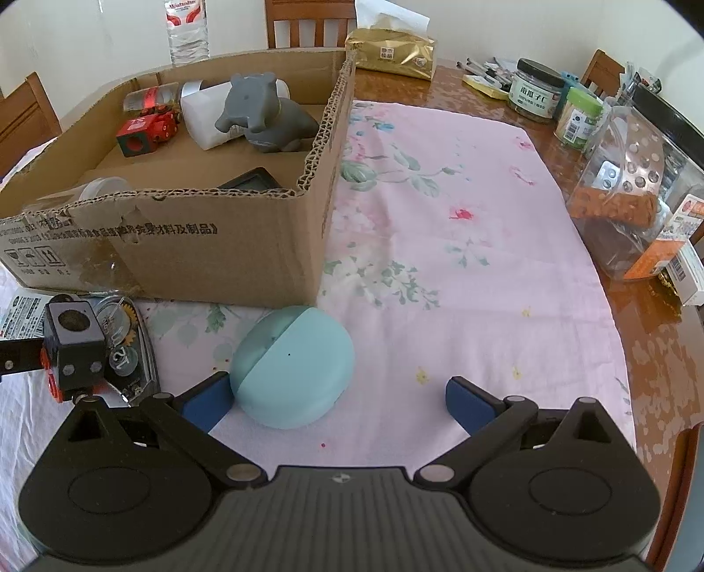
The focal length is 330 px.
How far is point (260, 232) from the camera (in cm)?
11.9
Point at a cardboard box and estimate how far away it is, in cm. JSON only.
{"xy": [198, 246], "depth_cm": 12.6}
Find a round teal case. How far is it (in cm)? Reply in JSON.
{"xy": [292, 365], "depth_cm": 12.3}
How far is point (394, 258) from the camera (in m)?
0.19
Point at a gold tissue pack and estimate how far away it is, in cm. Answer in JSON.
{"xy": [391, 53], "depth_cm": 36.0}
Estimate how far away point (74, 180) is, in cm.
21.3
